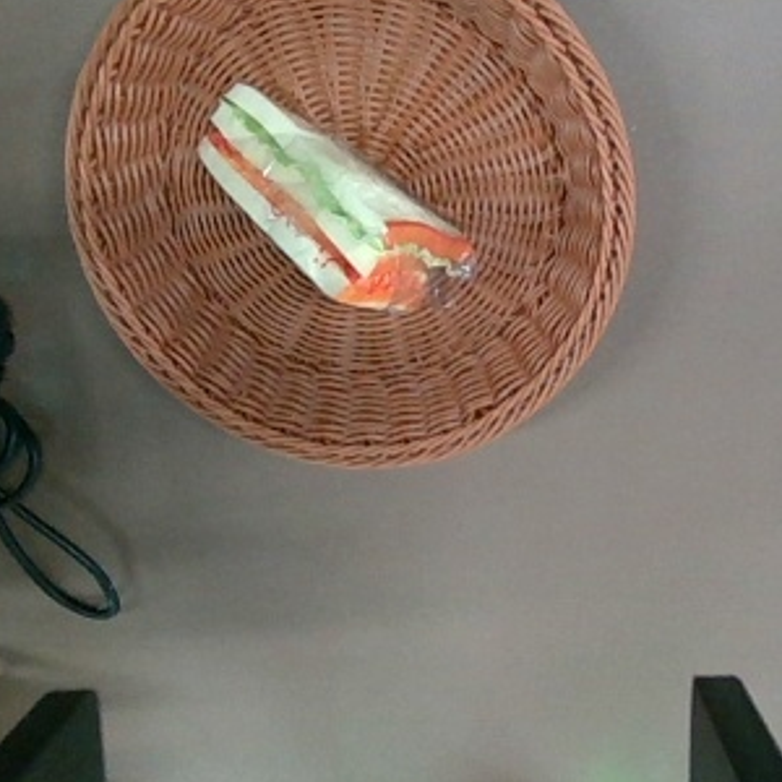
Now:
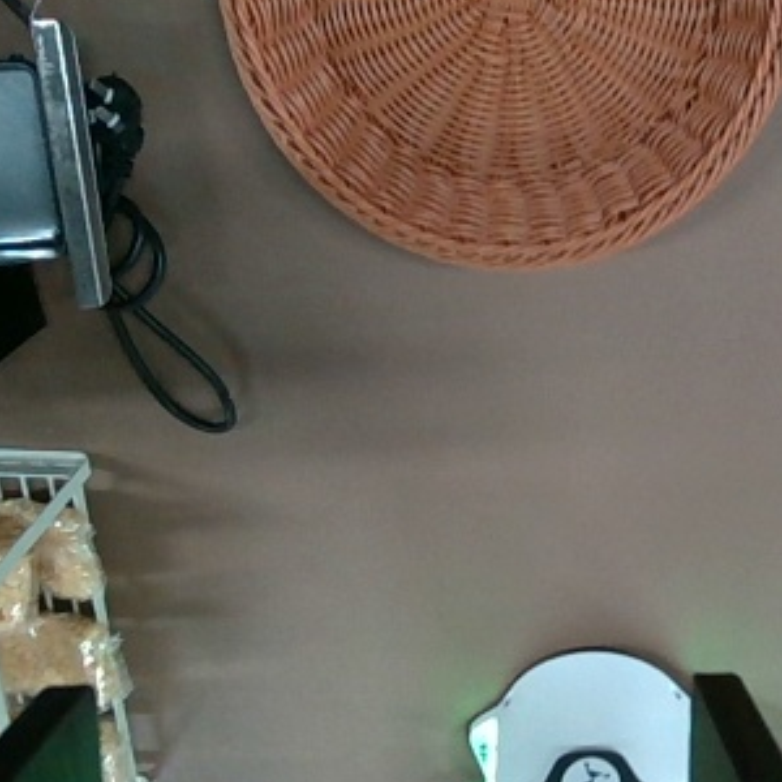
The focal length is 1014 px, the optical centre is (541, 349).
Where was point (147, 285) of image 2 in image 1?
[23, 481]
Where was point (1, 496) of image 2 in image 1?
out of view
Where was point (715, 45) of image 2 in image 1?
[562, 244]
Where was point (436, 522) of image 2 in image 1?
[327, 696]
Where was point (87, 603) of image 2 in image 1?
out of view
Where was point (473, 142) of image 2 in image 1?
[334, 340]
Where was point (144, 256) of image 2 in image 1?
[20, 454]
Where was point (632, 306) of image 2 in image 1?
[503, 485]
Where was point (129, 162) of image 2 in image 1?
out of view
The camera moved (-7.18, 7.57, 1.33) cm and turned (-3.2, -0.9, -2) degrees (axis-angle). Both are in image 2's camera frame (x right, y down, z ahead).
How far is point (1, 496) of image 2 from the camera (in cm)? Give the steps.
Match in image 1: out of view, so can't triangulate
Depth ≈ 69.2 cm
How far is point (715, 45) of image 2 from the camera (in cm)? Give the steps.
Match in image 1: (562, 244)
Lens distortion: small
With the camera's turn undone = (562, 244) rotated by (3.2, 0.9, 2) degrees = (583, 187)
Disparity in y = 187 - 45 = 142 px
Pixels from centre = 187 - 349 = -162 px
Depth = (focal length · move down - pixels from centre · move ahead) / disparity = (1014 · 7.57 - (-162) · 1.33) / 142 = (7675.98 - (-215.46)) / 142 = 7891.44 / 142 = 55.6 cm
